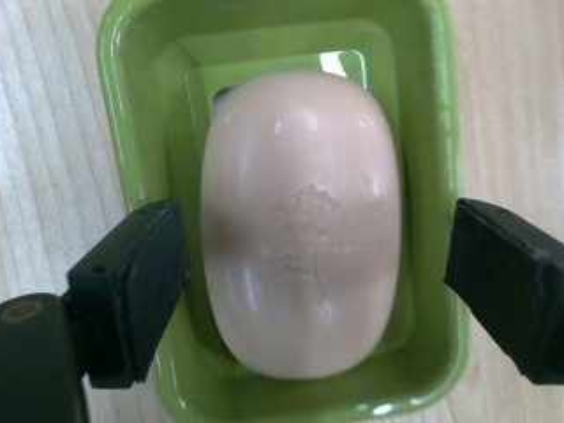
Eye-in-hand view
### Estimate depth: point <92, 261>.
6.7 centimeters

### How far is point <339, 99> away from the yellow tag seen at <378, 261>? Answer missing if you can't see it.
missing

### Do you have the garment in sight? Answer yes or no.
No

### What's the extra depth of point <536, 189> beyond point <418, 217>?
2.6 centimeters

